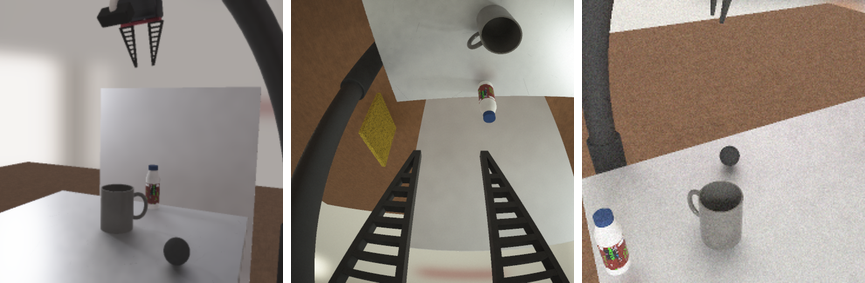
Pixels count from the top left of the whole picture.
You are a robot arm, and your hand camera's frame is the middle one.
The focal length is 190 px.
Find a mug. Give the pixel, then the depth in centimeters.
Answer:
[496,30], 38.0 centimeters

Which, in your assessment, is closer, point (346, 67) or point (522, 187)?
point (522, 187)

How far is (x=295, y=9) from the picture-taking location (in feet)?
3.223

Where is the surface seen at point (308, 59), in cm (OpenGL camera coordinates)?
(-112.5, 72.3, -136.8)

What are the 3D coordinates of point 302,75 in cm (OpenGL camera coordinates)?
(-129.1, 63.7, -151.0)

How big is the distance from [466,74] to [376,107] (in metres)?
1.208

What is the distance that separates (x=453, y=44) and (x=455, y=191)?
49.5cm

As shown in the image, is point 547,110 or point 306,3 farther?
point 306,3

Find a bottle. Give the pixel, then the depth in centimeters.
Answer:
(487,101), 45.0 centimeters

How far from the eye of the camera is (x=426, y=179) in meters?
0.737

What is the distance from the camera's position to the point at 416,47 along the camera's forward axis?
447mm

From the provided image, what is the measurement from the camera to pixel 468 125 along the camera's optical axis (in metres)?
0.869

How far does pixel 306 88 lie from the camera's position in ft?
5.381

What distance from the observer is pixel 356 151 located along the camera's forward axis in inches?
97.62

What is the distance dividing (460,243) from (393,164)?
216.5 cm

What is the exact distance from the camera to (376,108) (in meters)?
1.567

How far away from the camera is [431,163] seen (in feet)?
2.559

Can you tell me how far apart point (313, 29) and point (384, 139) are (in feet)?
3.781
